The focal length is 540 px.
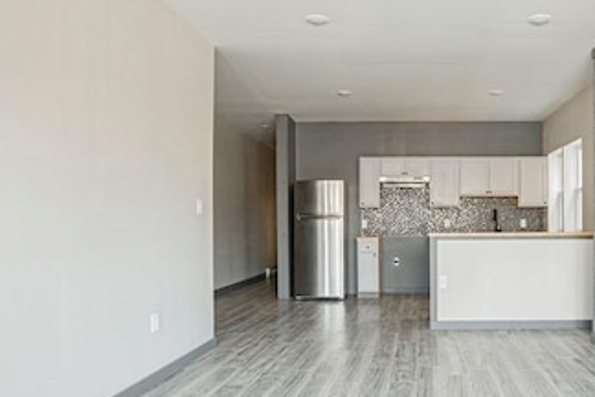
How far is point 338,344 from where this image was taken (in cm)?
464

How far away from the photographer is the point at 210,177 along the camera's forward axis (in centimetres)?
468

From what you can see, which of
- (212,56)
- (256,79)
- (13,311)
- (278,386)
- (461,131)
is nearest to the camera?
(13,311)

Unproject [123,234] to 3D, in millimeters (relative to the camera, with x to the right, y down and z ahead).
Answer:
(-941, 219, 3333)

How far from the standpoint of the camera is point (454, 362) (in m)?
3.81

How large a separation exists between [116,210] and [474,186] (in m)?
5.60

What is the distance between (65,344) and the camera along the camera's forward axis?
9.17ft

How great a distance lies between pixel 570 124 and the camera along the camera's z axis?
6.26 metres

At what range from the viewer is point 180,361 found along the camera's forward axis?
4000 mm

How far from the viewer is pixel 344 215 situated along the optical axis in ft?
26.1

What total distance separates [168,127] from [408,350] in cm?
247

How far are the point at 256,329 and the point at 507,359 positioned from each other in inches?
102

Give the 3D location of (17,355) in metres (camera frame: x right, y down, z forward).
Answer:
(-1.13, 0.67, 2.50)

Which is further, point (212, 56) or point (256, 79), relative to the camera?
point (256, 79)

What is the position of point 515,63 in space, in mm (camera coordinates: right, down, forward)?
(2045, -1268, 4855)

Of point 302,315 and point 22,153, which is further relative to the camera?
point 302,315

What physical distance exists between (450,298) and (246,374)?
7.38 ft

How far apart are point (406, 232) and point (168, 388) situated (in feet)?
16.9

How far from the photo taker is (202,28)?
4.39 meters

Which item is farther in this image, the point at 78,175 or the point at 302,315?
the point at 302,315

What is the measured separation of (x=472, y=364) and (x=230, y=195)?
19.9 feet

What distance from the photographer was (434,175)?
25.4ft

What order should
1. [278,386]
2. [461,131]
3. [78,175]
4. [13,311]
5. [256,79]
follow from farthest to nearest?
[461,131]
[256,79]
[278,386]
[78,175]
[13,311]
